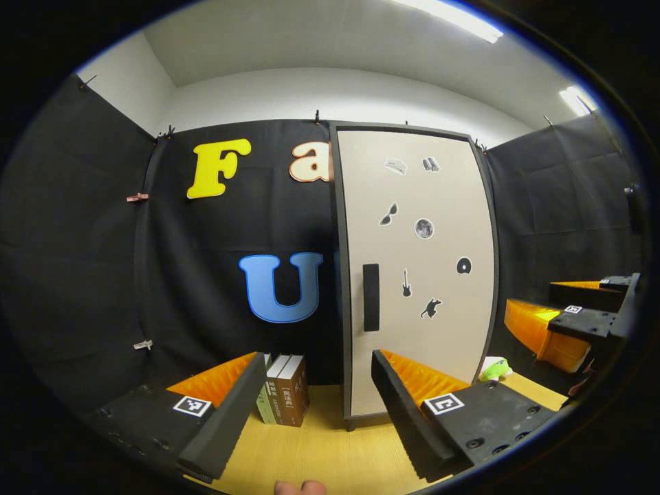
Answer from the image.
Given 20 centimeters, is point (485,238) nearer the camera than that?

No.

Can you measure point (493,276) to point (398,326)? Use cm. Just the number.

27.5

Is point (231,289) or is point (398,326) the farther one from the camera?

point (231,289)

